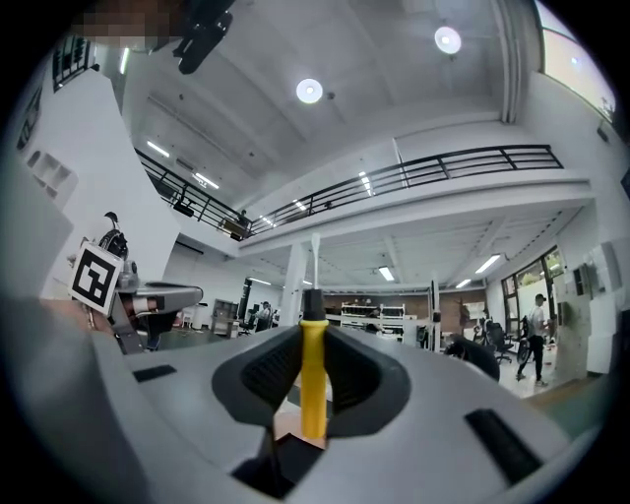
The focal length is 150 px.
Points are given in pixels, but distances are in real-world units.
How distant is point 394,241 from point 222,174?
288.95 inches

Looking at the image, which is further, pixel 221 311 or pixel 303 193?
pixel 303 193

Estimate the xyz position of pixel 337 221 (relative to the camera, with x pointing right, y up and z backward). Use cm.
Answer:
(31.7, 52.8, -237.8)

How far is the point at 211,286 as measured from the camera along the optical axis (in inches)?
169.31

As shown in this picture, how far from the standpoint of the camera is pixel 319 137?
4169 millimetres

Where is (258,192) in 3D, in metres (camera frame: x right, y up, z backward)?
(-2.336, 2.443, -5.391)

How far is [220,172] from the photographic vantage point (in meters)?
5.534

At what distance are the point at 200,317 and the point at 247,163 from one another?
233.69 inches

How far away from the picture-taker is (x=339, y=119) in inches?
139.63

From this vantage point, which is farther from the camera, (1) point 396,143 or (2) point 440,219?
(1) point 396,143

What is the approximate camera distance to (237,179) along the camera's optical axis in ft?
19.371

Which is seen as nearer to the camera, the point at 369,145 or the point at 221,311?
the point at 369,145

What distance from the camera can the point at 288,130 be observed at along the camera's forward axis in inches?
158.41

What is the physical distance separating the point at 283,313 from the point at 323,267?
8.462ft

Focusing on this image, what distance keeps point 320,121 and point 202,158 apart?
515.4 centimetres

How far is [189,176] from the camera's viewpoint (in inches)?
200.84

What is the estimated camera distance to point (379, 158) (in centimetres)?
449.6
